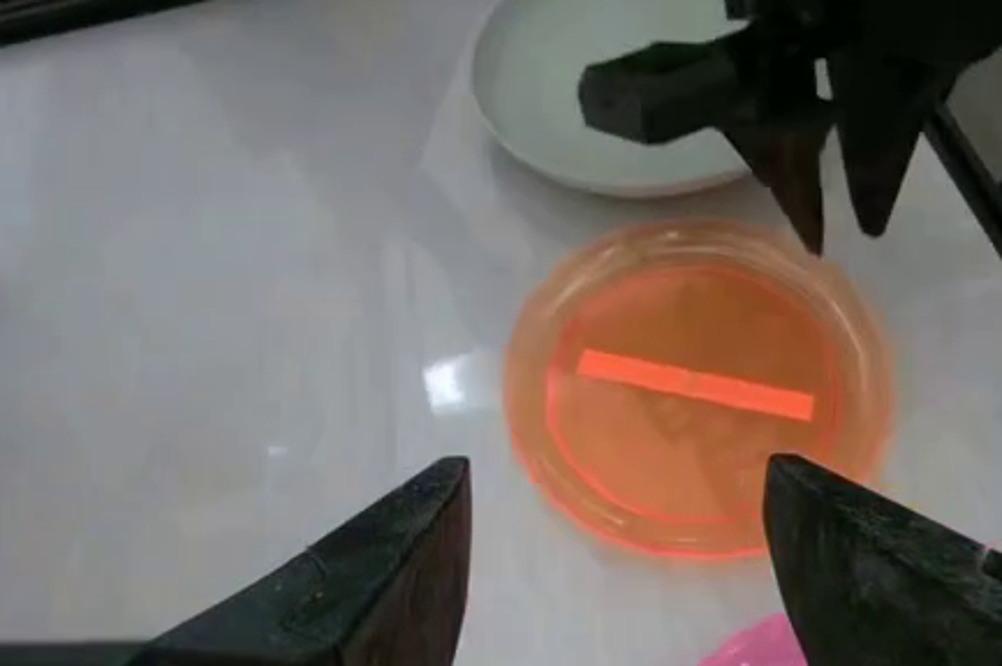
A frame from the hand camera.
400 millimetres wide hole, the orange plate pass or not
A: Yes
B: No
A
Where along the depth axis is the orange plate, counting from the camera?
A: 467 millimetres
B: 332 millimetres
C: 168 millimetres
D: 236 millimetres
B
